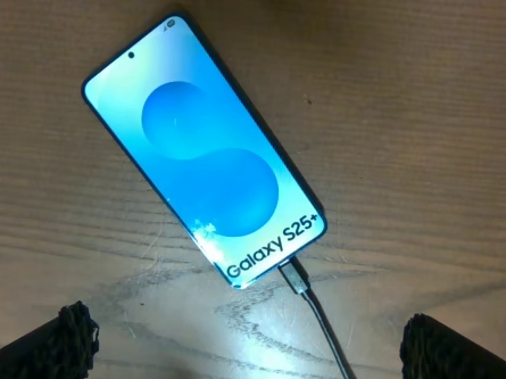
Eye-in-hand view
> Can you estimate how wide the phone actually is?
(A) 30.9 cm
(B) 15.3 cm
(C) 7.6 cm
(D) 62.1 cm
C
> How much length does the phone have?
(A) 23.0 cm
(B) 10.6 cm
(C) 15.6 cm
C
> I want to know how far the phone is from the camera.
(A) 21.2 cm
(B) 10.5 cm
A
